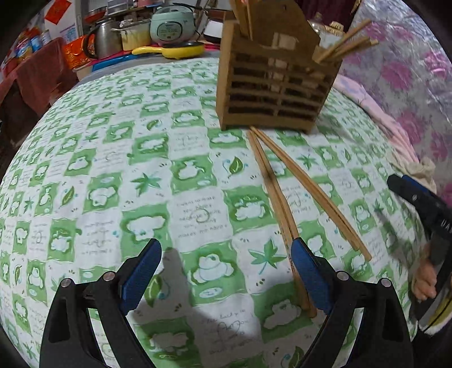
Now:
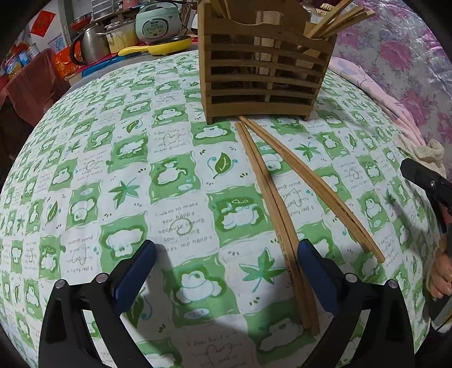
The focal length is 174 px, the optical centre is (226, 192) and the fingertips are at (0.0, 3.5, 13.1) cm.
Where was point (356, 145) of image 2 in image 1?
[351, 159]
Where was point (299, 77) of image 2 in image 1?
[304, 96]
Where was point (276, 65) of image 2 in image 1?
[286, 84]
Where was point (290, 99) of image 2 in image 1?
[295, 115]
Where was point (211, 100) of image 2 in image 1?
[228, 110]
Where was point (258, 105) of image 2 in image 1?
[267, 118]
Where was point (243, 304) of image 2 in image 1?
[251, 285]
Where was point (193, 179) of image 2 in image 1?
[210, 177]
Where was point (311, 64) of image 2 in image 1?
[316, 86]
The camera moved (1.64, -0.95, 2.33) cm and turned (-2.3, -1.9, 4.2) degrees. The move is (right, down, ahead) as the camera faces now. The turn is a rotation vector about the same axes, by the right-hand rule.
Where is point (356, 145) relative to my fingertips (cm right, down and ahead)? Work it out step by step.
In image 1: (351, 159)
Lens distortion: too large to triangulate
Depth: about 18.6 cm
Right of the camera: about 18.1 cm
Down from the camera: about -6.6 cm
From the fingertips = (right, down, depth) - fingertips = (18.1, -6.6, 18.6) - (0.0, 3.5, 13.1) = (18.1, -10.1, 5.5) cm
Between the fingers? no
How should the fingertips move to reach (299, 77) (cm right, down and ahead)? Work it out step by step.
In image 1: (304, 96)
Lens distortion: too large to triangulate
Depth: about 15.5 cm
Right of the camera: about 8.3 cm
Down from the camera: about -13.1 cm
From the fingertips = (right, down, depth) - fingertips = (8.3, -13.1, 15.5) - (0.0, 3.5, 13.1) = (8.3, -16.6, 2.4) cm
Between the fingers? no
